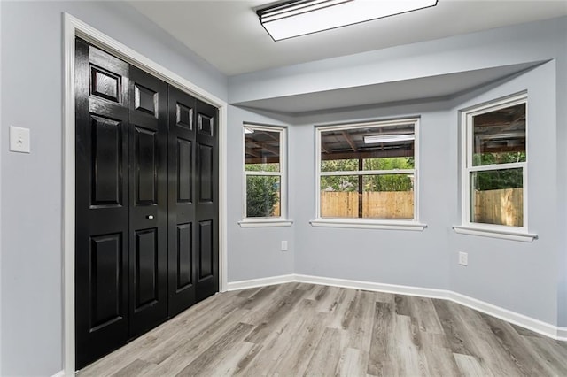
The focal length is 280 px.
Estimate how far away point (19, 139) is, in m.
1.485
